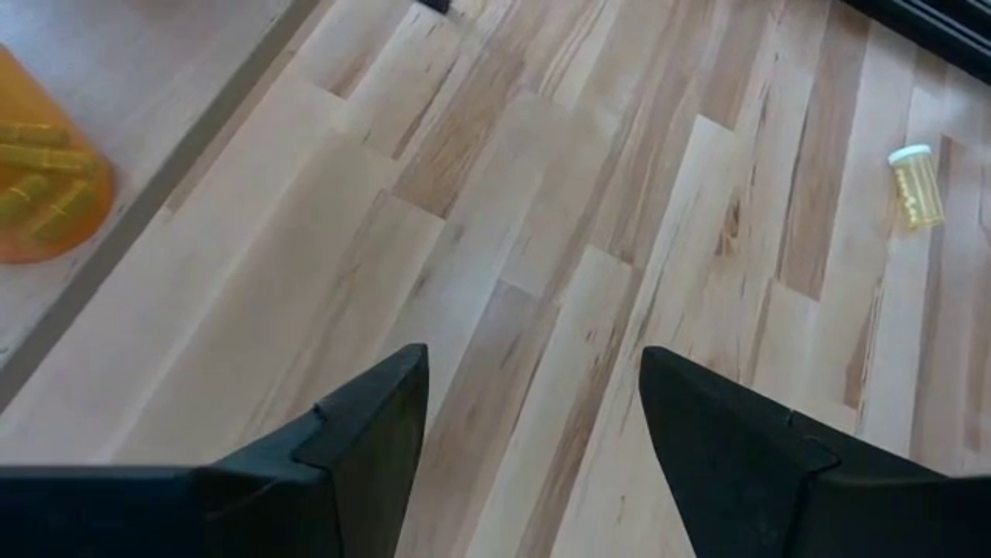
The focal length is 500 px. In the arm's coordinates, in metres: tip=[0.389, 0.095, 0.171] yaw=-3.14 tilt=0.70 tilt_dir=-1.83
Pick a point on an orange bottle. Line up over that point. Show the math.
Orange bottle: pixel (41, 196)
Where the gripper would land: (445, 420)
Offset right in the image ≈ -0.121 m
Offset up in the image ≈ 0.042 m
Image right, in the arm's axes = (cos(yaw), sin(yaw)) = (cos(-3.14), sin(-3.14)) = (-1.000, -0.002)
Image up, in the arm's axes = (-sin(yaw), cos(yaw)) = (0.002, -1.000)
Move = offset right × image right + offset up × image up = -0.121 × (-1.000, -0.002) + 0.042 × (0.002, -1.000) = (0.121, -0.042) m
Goal = tip + move = (0.389, 0.095) + (0.121, -0.042) = (0.510, 0.053) m
Length of the move = √(0.121² + (-0.042)²) = 0.128 m
Lined up already (within 0.02 m)? 0.128 ≥ 0.02, so no
